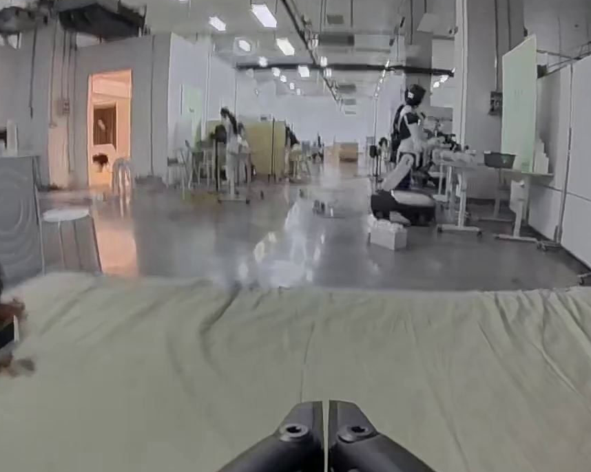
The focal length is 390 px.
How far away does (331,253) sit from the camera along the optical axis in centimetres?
319.5

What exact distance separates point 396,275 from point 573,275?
145.1cm

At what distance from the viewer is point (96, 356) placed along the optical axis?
2.219ft

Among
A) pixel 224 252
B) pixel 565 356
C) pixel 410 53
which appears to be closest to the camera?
pixel 565 356

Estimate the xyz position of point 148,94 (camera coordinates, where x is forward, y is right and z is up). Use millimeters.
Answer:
(6670, -2745, 2599)

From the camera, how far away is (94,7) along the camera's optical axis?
526.1 cm

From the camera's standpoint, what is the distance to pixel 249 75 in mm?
7174

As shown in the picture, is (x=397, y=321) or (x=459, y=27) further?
(x=459, y=27)

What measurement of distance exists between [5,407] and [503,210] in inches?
219.14

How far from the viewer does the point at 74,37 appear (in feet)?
20.93

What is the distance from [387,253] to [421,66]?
4990mm

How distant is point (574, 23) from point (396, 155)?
4642 mm

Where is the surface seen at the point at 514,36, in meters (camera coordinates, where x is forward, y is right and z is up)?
(4.942, 3.354, 3.119)

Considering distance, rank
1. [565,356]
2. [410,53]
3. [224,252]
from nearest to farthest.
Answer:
[565,356] < [224,252] < [410,53]

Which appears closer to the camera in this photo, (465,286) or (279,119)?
(465,286)

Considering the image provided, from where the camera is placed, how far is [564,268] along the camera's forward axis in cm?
269.1

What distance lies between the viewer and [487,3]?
4905 millimetres

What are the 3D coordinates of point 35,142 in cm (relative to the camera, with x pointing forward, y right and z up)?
(622.7, -488.9, 172.1)

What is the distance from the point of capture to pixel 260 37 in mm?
7173

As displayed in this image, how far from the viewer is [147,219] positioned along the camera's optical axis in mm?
4503

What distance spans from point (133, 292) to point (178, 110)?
6.62m

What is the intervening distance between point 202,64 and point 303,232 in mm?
5183

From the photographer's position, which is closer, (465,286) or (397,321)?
(397,321)
